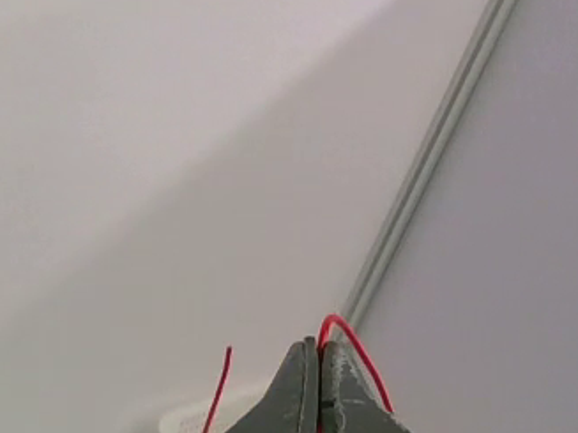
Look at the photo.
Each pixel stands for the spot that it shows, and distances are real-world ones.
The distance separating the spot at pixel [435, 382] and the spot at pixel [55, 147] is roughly 63.7 cm.
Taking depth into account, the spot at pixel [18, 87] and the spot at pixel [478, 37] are 62.5 cm apart.
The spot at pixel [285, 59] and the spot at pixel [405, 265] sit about 41.8 cm from each other.
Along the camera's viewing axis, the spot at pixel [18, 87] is 60.5 cm out.
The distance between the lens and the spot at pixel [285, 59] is 77.3 cm.
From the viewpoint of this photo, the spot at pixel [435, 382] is 100.3 cm away.
